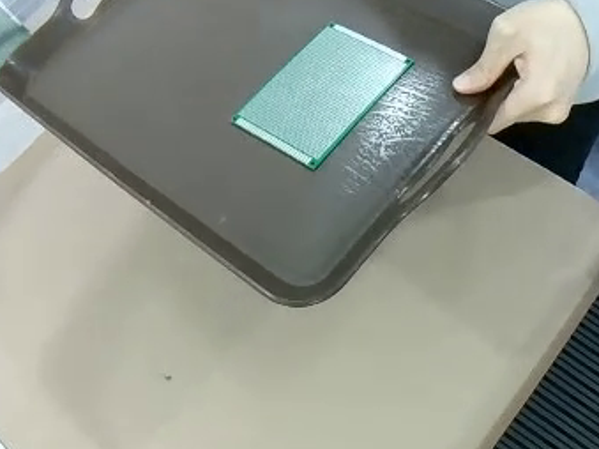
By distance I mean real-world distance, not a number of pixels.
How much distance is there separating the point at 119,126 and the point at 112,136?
0.011 meters

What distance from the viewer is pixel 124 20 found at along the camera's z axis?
571 mm

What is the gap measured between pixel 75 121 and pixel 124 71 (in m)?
0.060

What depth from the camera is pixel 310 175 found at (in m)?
0.456

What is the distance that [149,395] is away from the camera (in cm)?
62.6

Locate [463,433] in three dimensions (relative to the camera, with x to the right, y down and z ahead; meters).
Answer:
(0.147, 0.190, 0.543)

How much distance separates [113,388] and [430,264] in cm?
35.1

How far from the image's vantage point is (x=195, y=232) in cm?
43.7

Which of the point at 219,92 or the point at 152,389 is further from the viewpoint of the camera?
the point at 152,389

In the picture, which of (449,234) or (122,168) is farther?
(449,234)

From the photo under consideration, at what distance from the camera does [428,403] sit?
56.2cm

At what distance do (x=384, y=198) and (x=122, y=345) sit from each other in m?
0.360

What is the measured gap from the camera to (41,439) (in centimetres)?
63.1

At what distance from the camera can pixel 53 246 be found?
28.88 inches

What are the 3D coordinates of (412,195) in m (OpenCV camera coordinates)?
(0.073, -0.019, 0.410)

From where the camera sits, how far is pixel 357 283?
630 mm

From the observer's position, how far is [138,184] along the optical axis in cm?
47.1

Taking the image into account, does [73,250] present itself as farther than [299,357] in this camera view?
Yes

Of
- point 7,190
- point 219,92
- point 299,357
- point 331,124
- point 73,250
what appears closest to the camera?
point 331,124

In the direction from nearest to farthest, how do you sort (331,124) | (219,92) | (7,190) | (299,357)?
1. (331,124)
2. (219,92)
3. (299,357)
4. (7,190)

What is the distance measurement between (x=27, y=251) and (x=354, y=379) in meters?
0.432

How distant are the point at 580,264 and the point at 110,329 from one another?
496 millimetres

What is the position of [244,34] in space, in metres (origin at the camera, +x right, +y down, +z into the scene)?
(-0.050, -0.163, 0.533)
